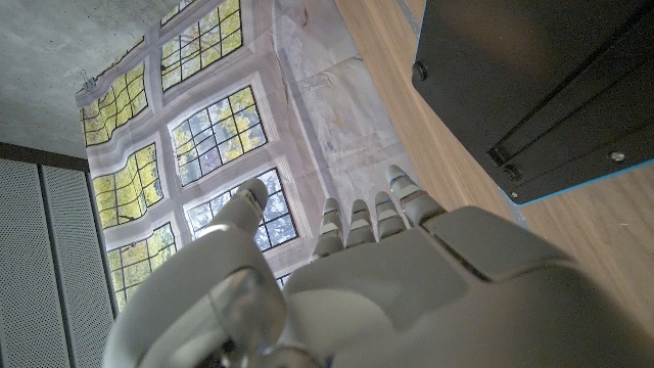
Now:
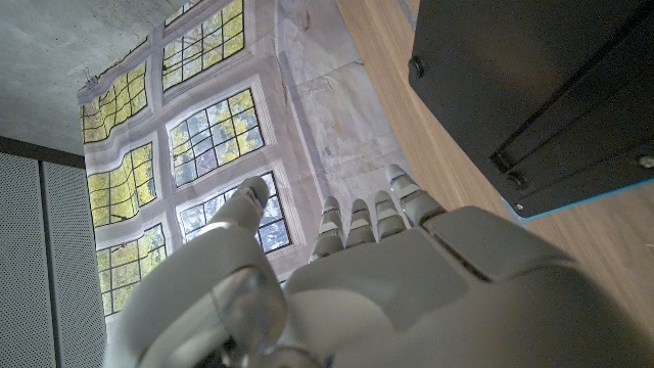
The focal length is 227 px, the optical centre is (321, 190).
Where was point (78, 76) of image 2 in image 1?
[74, 78]
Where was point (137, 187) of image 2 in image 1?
[143, 188]
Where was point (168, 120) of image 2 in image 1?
[169, 120]
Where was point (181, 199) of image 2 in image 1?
[188, 198]
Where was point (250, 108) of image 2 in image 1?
[251, 106]
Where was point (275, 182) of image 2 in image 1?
[279, 178]
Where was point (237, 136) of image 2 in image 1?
[240, 134]
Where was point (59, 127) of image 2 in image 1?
[56, 130]
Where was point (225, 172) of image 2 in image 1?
[229, 170]
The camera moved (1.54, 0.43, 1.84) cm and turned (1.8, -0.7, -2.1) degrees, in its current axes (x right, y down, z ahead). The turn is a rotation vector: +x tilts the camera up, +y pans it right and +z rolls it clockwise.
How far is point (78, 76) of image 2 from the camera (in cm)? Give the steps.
Match in image 1: (74, 78)
Lens distortion: small, but non-square pixels can throw off triangulation
Estimated depth ≈ 90.0 cm
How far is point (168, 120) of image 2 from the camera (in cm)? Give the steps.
Match in image 1: (169, 120)
Lens distortion: small
Without the rotation = (169, 120) rotated by (-1.8, 0.7, 2.1) degrees = (177, 123)
Parallax in x = 177 - 168 = 9 px, too small to triangulate
Estimated depth ≈ 65.1 cm
